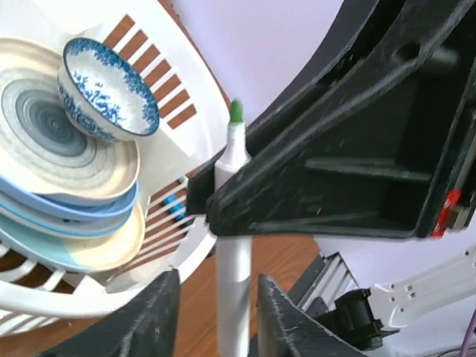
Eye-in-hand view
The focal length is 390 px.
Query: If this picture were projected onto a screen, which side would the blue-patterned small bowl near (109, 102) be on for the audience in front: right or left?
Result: left
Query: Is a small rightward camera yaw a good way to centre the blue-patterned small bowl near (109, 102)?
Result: no
